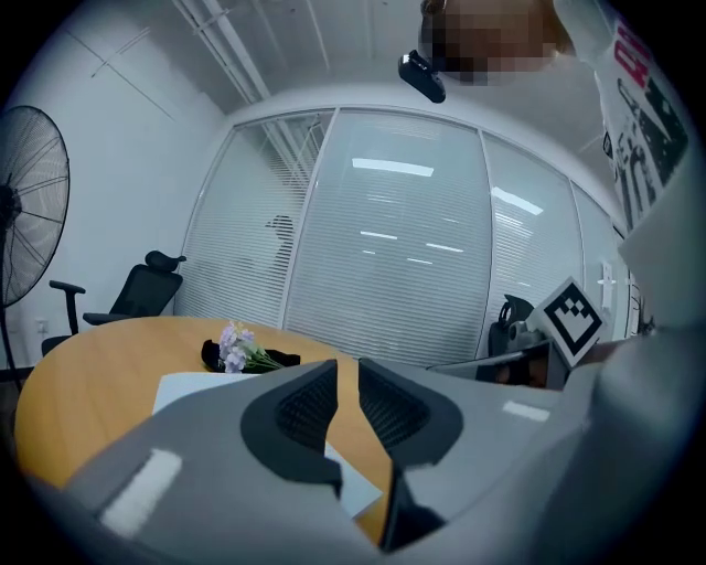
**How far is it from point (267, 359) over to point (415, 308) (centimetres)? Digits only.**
69.2

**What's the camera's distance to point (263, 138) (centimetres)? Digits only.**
104.2

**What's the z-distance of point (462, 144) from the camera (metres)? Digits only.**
0.823

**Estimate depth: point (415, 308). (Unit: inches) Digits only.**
31.6

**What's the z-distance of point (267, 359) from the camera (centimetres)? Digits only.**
42.3

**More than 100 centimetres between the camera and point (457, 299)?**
no

